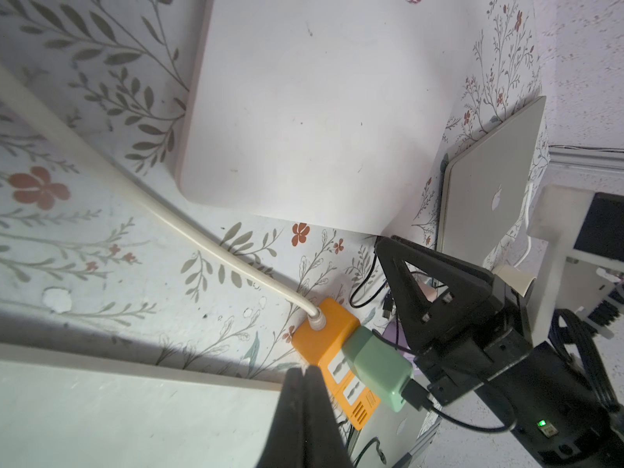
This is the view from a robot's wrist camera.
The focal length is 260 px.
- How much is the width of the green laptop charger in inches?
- 1.2 in.
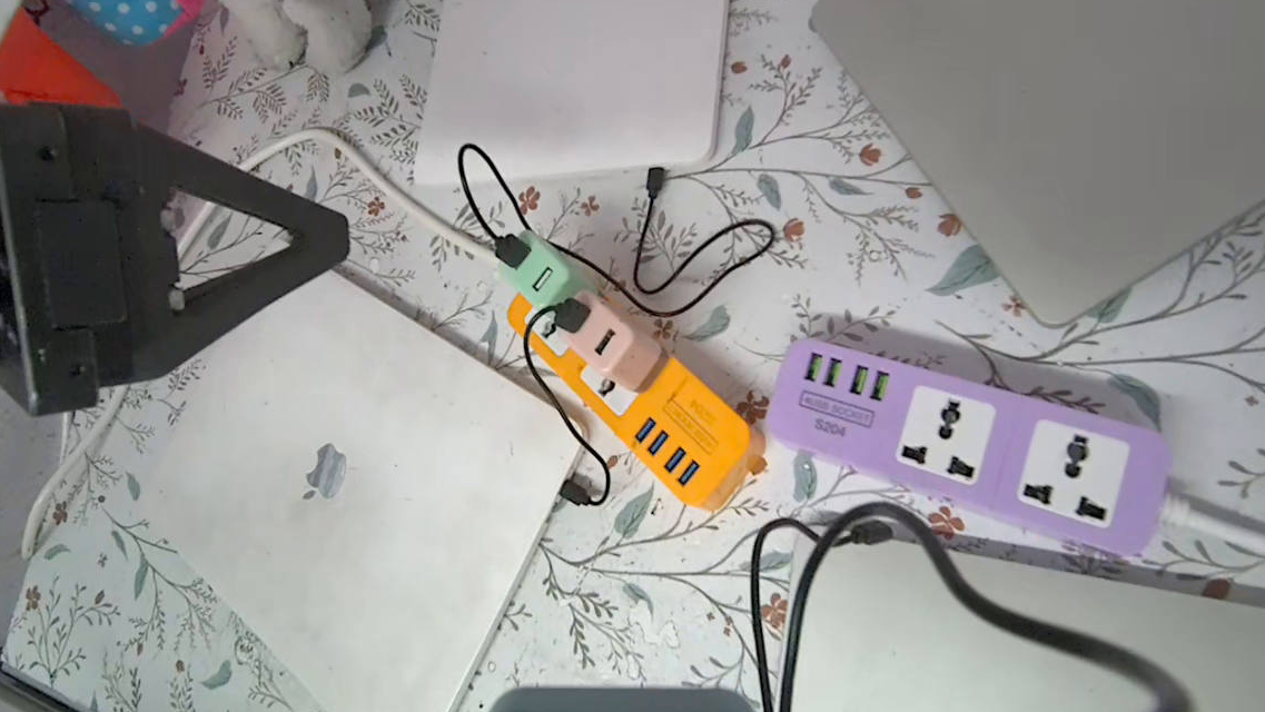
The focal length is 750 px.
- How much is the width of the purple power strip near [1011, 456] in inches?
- 2.0 in.
